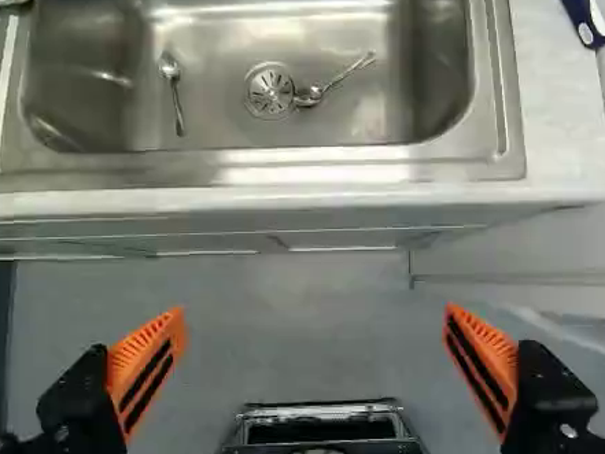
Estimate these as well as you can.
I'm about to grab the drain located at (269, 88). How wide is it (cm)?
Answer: Around 8.8 cm
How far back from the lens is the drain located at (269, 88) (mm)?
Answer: Around 600 mm
